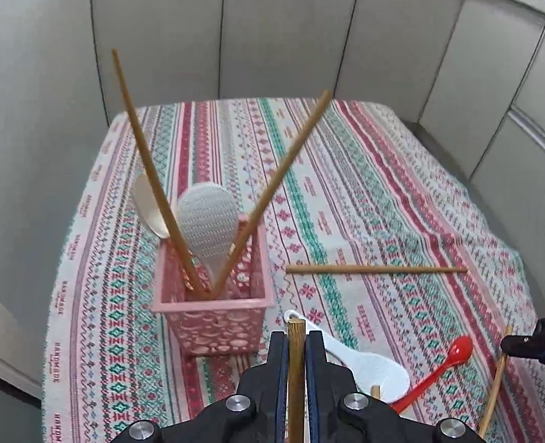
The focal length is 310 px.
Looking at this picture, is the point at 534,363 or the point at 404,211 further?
the point at 404,211

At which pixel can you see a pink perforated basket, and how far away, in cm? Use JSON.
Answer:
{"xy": [215, 315], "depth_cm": 20.1}

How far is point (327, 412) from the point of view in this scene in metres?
0.07

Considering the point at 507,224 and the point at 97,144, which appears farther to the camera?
the point at 97,144

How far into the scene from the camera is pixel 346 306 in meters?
0.30

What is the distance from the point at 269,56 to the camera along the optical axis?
925 millimetres

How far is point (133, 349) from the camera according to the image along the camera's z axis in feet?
0.82

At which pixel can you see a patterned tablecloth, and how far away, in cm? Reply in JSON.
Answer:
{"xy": [358, 202], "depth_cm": 42.4}

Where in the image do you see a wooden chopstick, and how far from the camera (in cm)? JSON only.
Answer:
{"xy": [294, 427], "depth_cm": 10.8}

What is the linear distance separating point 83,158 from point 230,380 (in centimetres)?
80.2

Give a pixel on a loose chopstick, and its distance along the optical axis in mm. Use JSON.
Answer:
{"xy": [375, 268], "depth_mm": 335}

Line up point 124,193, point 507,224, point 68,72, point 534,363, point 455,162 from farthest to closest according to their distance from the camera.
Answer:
point 455,162 → point 507,224 → point 68,72 → point 124,193 → point 534,363

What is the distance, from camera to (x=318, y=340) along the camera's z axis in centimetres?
10.9

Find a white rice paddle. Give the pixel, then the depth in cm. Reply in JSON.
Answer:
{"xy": [208, 224], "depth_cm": 22.3}

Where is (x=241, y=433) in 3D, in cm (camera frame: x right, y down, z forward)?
(-0.9, 5.3, 6.6)

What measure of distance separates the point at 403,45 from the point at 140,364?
3.872 ft

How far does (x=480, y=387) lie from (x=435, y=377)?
63 mm

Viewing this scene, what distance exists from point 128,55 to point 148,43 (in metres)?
0.08

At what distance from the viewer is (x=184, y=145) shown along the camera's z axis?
1.579 ft

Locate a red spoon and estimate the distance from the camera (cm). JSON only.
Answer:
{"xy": [440, 371], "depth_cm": 25.6}

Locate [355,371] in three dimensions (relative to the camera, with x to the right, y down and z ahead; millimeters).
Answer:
(75, 136, 255)

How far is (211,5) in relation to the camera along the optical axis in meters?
0.76

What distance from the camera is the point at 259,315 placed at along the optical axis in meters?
0.21
